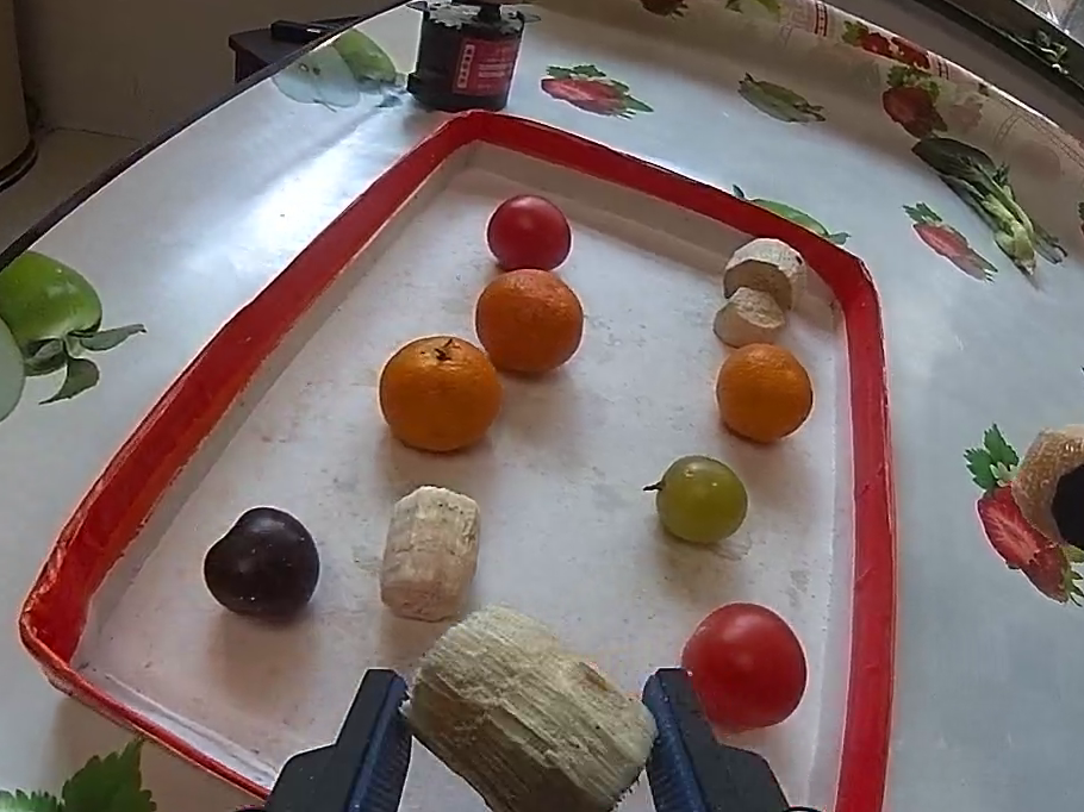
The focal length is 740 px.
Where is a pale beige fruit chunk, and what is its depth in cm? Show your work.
Location: (530, 743)
Endpoints: (428, 650), (621, 802)
Size in pixels = √((621 - 428)² + (802 - 650)²) = 246 px
Physical size ≈ 3.7 cm
Depth = focal length × physical size / size in pixels = 740 × 3.7 / 246 = 11.1 cm
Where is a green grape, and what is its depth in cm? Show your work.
Location: (702, 499)
Endpoints: (665, 469), (732, 535)
Size in pixels = √((732 - 665)² + (535 - 469)²) = 94 px
Physical size ≈ 2.8 cm
Depth = focal length × physical size / size in pixels = 740 × 2.8 / 94 = 22.0 cm
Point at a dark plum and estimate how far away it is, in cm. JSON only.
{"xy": [261, 563], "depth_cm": 16.4}
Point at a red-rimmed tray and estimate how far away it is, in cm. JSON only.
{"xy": [868, 553], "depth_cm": 21.1}
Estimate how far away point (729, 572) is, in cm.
21.8
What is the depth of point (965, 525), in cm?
25.9
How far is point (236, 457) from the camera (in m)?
0.205
